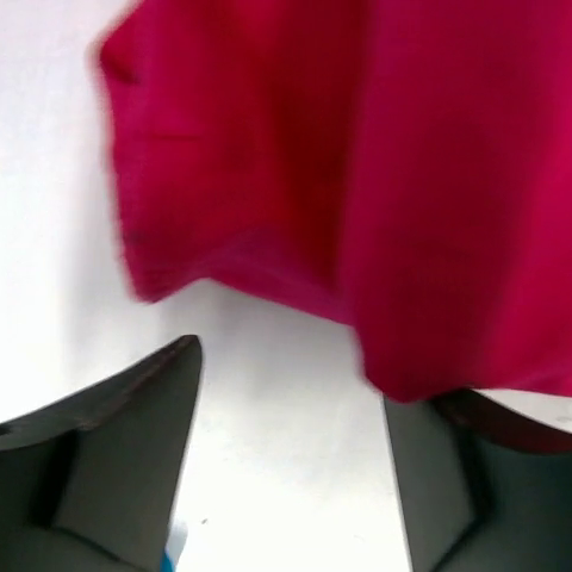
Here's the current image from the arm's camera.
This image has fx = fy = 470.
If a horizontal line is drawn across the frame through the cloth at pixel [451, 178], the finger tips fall below it.
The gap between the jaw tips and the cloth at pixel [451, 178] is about 7.8 centimeters.
